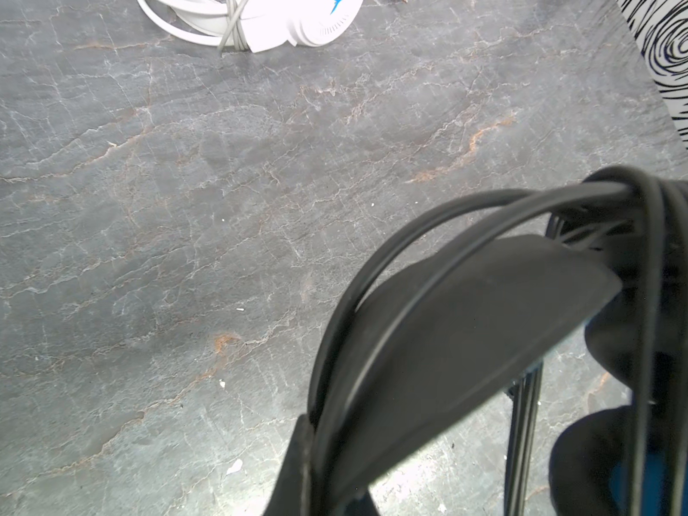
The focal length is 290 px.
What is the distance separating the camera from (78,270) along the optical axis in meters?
0.198

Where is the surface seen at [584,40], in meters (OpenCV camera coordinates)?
(0.331, -0.283, 0.433)

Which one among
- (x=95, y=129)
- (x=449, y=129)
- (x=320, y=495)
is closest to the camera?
(x=320, y=495)

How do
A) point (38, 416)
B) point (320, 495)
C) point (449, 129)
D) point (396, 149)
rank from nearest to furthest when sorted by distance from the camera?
point (320, 495)
point (38, 416)
point (396, 149)
point (449, 129)

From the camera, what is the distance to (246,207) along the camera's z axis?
0.802ft

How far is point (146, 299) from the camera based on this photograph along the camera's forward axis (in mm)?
207

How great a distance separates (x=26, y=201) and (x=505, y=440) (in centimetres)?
42.9

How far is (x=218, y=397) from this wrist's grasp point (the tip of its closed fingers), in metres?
0.149

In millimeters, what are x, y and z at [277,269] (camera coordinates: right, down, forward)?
(-58, 10, 240)

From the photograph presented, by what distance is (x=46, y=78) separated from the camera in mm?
221

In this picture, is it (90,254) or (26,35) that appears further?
(26,35)

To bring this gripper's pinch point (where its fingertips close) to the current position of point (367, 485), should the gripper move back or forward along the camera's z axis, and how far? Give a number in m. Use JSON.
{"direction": "back", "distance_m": 0.035}

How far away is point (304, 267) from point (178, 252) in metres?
0.102

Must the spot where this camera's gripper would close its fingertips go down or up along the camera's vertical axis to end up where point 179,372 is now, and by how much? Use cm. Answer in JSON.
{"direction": "down", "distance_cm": 2.7}

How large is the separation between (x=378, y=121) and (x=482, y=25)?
0.704ft

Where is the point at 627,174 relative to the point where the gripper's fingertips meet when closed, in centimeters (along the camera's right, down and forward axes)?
(9.7, -7.7, 0.5)

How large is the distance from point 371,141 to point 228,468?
29.0 centimetres

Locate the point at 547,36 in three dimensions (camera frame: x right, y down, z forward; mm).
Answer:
(270, -277, 413)

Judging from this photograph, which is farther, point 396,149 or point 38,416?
point 396,149

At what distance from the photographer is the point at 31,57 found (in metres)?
0.221

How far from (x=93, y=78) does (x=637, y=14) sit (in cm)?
77.6

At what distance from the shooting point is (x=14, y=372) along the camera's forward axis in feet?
0.571

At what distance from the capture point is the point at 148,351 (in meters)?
0.199

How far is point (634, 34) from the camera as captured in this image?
0.518 meters

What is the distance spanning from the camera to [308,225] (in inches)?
10.11

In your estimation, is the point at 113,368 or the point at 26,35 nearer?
the point at 113,368

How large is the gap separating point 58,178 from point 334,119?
0.782ft
